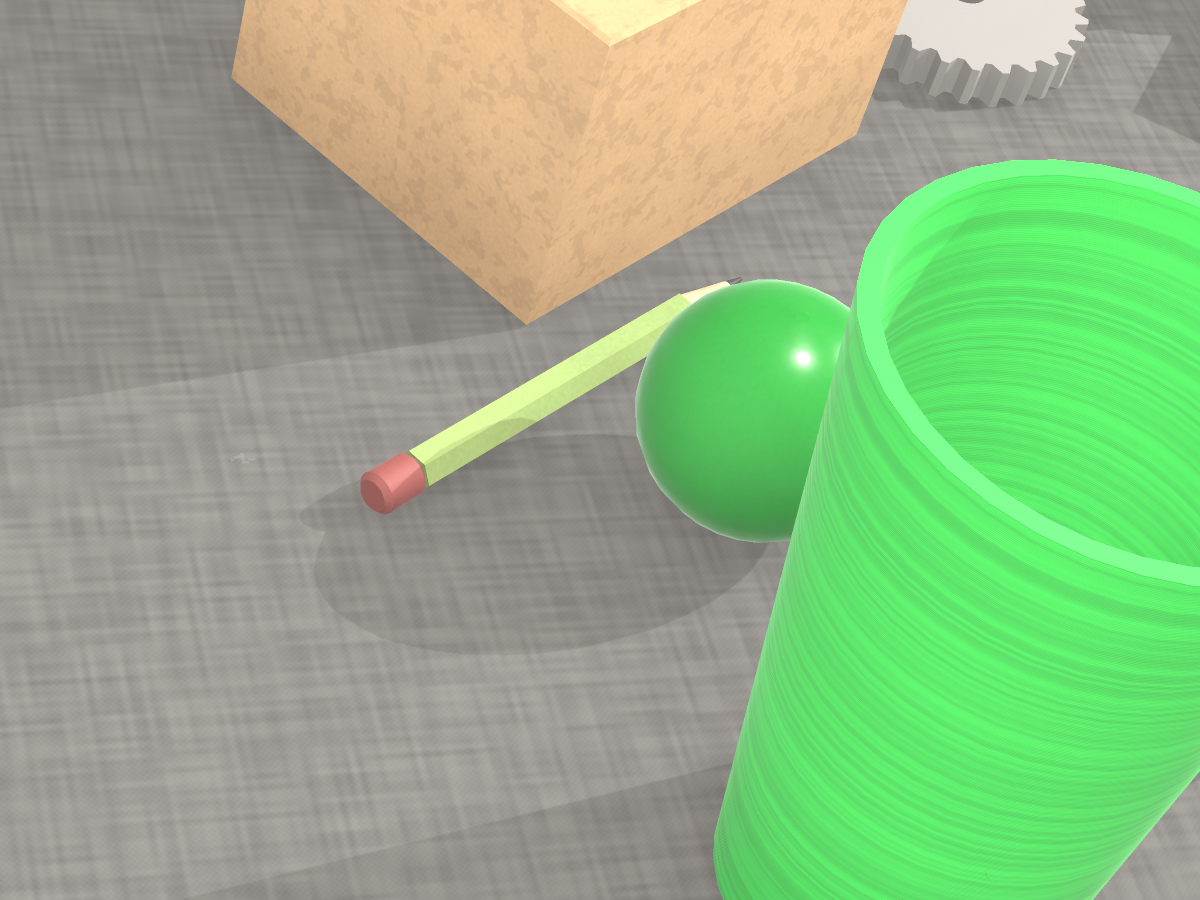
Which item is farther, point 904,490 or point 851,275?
point 851,275

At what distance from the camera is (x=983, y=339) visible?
1.358 feet

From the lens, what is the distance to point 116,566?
18.13 inches

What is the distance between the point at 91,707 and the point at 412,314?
105 millimetres

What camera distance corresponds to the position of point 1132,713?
371mm

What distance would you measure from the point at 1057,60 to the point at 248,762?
24.7 cm

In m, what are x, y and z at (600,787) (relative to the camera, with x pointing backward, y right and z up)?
(-0.453, 0.000, -0.051)

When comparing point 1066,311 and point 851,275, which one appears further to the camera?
point 851,275

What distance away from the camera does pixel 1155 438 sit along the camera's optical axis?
0.420 m

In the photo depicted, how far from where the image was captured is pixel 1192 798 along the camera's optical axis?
18.86 inches

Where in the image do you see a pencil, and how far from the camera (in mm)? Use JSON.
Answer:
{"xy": [520, 407], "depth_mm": 495}

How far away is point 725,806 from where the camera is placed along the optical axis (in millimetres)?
441

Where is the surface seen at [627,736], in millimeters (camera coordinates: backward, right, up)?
(-461, 4, -44)

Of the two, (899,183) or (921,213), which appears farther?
(899,183)

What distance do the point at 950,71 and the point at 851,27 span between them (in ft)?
0.175

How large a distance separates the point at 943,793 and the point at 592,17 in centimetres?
15.1

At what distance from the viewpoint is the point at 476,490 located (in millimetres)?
489

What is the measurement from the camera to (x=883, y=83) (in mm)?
591
